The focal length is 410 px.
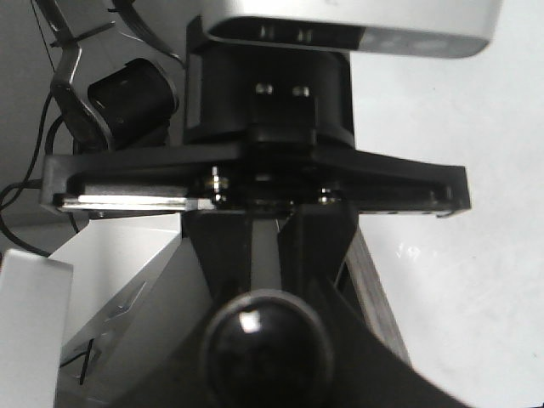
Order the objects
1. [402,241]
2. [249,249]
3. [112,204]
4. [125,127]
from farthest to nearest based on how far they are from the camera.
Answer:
[125,127], [402,241], [112,204], [249,249]

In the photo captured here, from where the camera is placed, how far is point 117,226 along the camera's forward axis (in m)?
0.49

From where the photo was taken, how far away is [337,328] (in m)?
0.09

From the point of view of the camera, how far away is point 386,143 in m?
0.38

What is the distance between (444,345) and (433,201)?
153 millimetres

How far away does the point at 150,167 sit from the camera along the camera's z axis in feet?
0.50

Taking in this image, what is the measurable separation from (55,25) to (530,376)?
43.6 cm

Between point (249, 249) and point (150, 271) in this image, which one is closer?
point (249, 249)

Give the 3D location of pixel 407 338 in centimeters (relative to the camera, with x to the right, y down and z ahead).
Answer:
(9.1, 9.8, 28.7)

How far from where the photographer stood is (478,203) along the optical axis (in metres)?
0.30

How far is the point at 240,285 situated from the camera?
0.11 m

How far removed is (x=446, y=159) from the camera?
33.6cm

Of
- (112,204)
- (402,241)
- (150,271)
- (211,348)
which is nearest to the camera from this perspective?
(211,348)

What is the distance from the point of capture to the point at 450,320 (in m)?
0.28

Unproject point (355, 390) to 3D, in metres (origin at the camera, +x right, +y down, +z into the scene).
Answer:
(0.012, 0.030, 0.064)

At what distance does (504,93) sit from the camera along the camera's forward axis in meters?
0.33

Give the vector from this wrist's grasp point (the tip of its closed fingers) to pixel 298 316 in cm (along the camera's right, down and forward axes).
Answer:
(0.4, -0.6, -2.9)

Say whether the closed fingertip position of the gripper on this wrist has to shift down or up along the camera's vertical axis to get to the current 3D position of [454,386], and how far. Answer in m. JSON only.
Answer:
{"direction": "down", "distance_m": 0.086}

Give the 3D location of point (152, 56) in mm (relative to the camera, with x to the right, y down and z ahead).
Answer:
(-125, -141, 426)

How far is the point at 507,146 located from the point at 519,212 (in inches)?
2.19

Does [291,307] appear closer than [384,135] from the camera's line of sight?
Yes

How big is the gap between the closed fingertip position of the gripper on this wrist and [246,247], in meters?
0.03

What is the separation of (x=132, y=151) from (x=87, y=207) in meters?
0.03

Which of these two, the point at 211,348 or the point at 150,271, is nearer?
the point at 211,348

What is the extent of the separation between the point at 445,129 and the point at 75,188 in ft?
0.98

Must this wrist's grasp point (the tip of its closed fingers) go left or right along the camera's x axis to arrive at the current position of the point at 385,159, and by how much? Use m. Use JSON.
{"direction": "right", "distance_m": 0.038}
